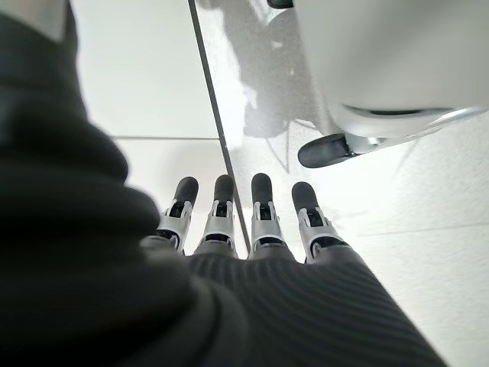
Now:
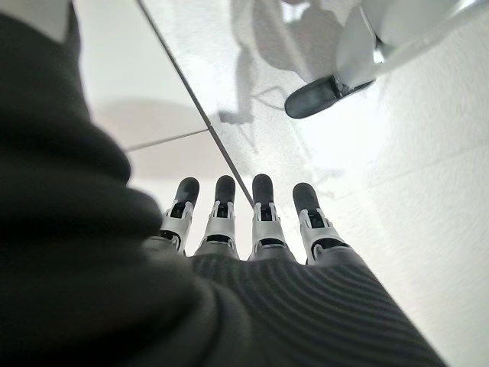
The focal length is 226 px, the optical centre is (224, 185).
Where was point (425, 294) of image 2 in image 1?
hidden
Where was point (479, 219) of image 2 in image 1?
[458, 295]
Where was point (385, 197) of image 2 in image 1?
[372, 250]
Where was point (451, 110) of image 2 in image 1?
[453, 185]
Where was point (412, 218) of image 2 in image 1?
[393, 277]
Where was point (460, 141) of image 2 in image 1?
[455, 216]
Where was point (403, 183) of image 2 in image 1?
[392, 241]
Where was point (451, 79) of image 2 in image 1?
[460, 156]
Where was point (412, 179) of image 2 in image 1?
[402, 240]
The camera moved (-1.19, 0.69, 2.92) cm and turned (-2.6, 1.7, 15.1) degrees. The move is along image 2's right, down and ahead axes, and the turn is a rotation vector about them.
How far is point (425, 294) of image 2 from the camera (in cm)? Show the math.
In image 1: hidden, so can't triangulate
Estimated depth: about 57.4 cm
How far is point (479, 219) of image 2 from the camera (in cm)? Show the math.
In image 1: (458, 295)
Lens distortion: too large to triangulate
Estimated depth: about 49.8 cm
